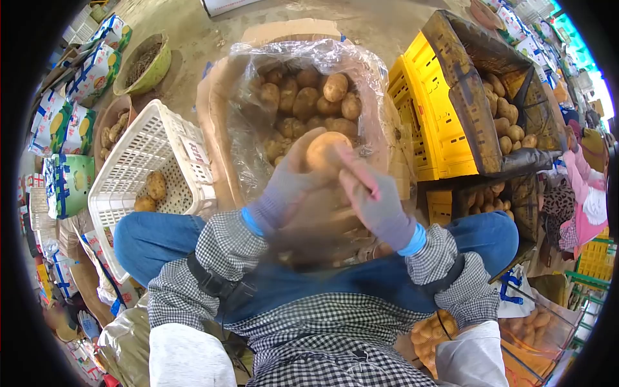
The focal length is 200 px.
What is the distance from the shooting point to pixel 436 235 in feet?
0.829

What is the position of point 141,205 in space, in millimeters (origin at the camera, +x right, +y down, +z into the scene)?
(-724, 49, 549)

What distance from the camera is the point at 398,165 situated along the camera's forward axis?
0.461 meters

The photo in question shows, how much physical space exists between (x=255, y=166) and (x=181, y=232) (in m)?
0.274

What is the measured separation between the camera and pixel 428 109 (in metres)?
0.455

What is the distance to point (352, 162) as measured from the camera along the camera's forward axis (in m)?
0.250

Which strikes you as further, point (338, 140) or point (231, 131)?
point (231, 131)

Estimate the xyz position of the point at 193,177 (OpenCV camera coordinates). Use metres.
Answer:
(-0.288, -0.037, 0.379)

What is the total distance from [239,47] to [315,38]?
205 millimetres

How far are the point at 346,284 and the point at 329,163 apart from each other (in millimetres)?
269

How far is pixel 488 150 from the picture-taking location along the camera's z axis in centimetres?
27.4

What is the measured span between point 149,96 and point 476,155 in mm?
1327

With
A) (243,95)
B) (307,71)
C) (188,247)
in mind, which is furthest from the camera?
(307,71)

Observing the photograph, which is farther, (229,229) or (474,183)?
(474,183)

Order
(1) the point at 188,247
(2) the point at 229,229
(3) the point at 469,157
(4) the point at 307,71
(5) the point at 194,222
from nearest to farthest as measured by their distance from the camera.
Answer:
1. (2) the point at 229,229
2. (1) the point at 188,247
3. (5) the point at 194,222
4. (3) the point at 469,157
5. (4) the point at 307,71

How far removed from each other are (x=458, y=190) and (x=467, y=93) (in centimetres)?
31.3

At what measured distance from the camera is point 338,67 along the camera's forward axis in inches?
17.86

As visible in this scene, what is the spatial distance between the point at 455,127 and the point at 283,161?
1.346ft

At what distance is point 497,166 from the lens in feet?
0.846

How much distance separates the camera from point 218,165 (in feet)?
1.529

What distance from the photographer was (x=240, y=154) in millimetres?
447

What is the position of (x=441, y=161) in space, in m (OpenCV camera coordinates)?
(0.319, -0.083, 0.452)
